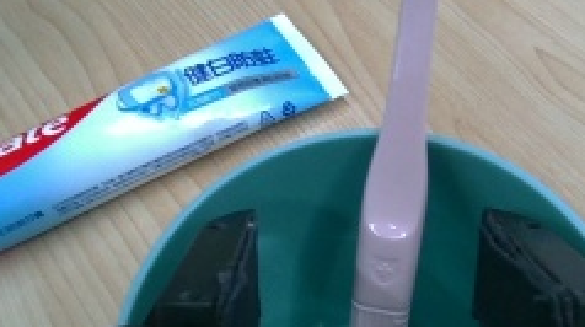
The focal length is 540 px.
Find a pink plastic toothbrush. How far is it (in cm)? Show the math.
Position in the image: (392, 222)
Edges: (362, 218), (424, 225)
Size in the image = √((424 - 362)² + (225 - 218)²) = 62 px
Actual size ≈ 1.2 cm
Distance = focal length · actual size / size in the image = 540 · 1.2 / 62 = 10.5 cm
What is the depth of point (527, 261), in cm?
8.0
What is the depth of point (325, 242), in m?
0.128
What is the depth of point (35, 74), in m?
0.271
